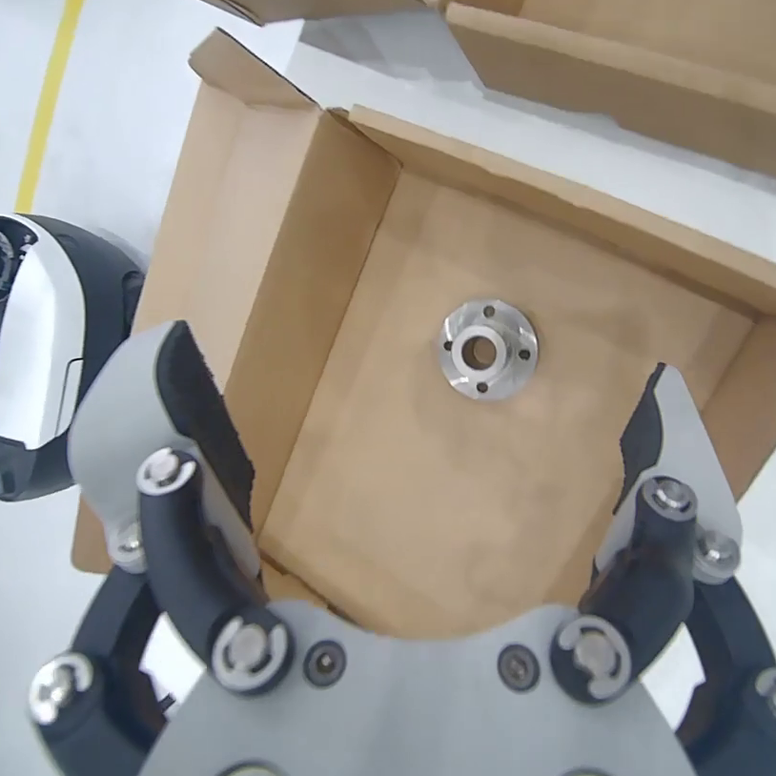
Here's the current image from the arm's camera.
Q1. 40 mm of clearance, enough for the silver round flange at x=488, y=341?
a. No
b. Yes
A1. a

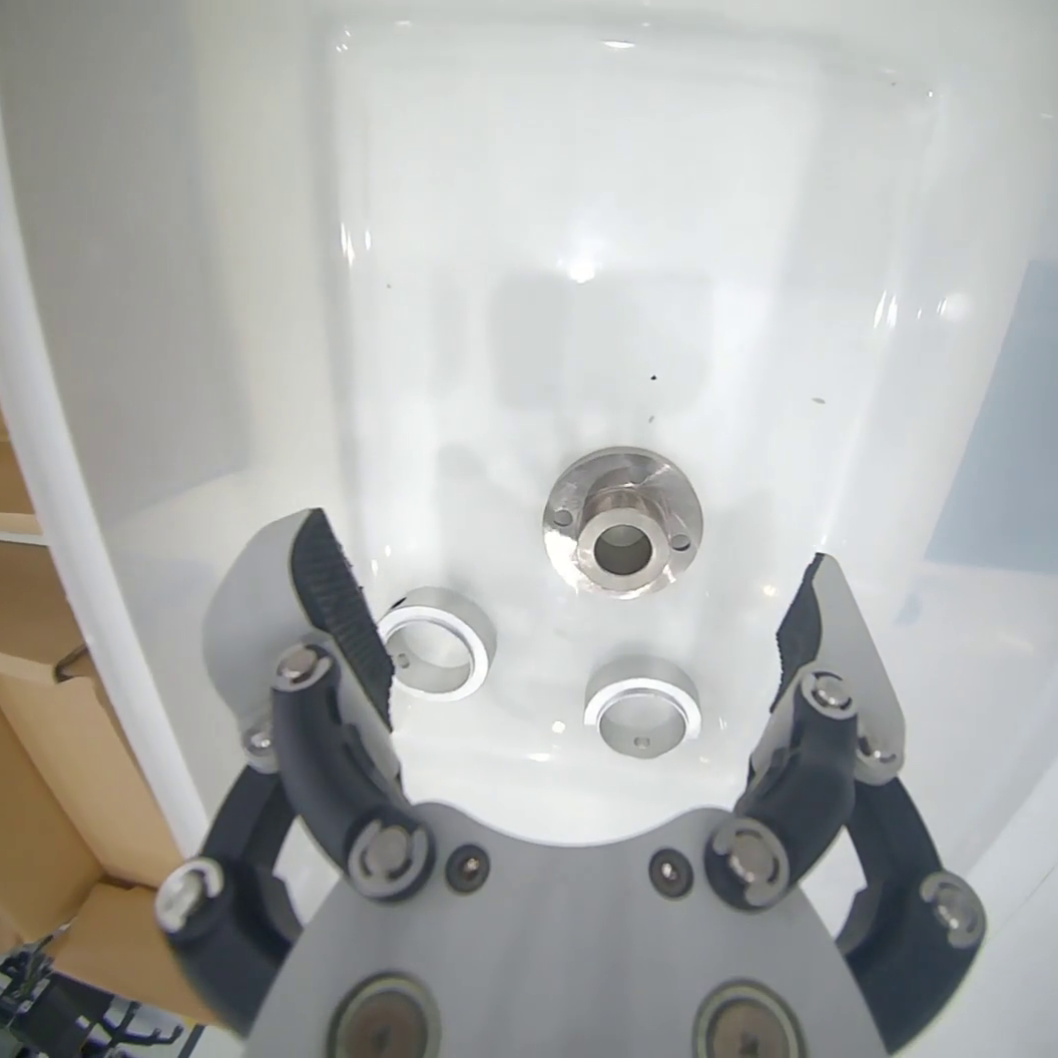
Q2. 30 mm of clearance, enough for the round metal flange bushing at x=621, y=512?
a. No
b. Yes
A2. a

